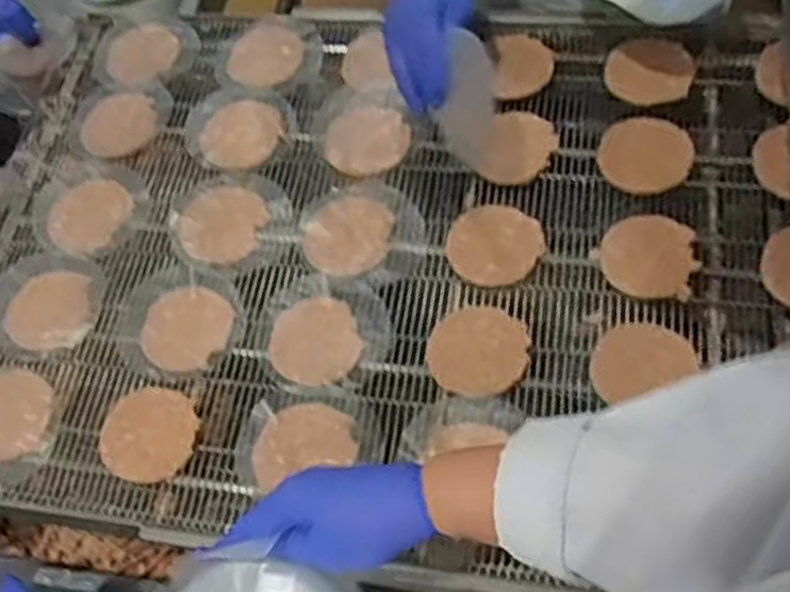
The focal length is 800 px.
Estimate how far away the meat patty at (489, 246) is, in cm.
73.5
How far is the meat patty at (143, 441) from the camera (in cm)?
69.2
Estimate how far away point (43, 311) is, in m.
0.755
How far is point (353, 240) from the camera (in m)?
0.755
